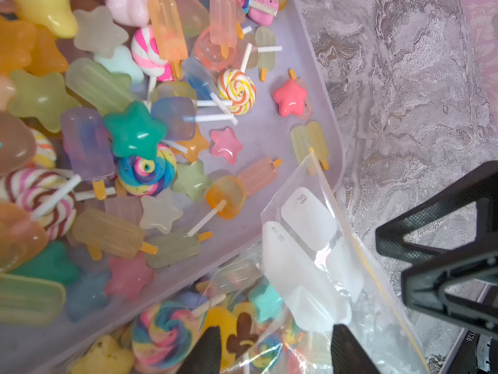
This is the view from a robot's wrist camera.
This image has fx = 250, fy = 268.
**how far from the lilac tray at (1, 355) are the gripper tips right now
(in centimeters)**
Approximately 10.7 cm.

